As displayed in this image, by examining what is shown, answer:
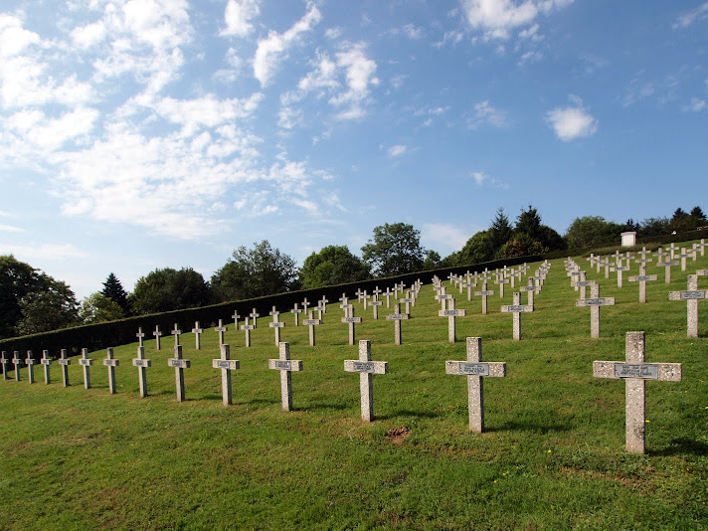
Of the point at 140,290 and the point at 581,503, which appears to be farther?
the point at 140,290

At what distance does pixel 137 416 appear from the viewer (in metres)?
8.70

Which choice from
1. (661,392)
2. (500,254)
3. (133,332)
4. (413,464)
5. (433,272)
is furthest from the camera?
(500,254)

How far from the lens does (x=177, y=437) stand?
708 cm

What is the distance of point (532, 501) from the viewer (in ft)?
13.6

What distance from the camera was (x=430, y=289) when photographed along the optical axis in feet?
99.9

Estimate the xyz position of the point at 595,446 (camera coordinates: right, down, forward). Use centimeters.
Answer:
(266, 200, 500)

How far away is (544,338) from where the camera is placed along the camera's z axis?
1032 cm

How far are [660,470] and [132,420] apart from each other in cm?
819

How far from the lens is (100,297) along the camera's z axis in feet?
155

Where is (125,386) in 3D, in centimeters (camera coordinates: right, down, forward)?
(-608, 322, 1223)

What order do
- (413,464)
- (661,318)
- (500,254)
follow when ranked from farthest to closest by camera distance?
(500,254)
(661,318)
(413,464)

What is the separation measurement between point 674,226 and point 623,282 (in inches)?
2269

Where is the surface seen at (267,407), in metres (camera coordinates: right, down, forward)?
(-1.53, 2.52, 8.13)

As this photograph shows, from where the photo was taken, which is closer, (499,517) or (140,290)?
(499,517)

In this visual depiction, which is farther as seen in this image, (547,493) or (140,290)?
(140,290)

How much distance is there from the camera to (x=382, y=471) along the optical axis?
504cm

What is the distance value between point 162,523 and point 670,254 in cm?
2678

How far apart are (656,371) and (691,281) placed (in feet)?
17.9

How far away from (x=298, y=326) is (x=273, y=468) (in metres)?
15.6

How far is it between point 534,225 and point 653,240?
18.8 meters

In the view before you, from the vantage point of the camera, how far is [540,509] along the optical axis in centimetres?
403

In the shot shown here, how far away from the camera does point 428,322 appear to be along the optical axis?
50.0 feet
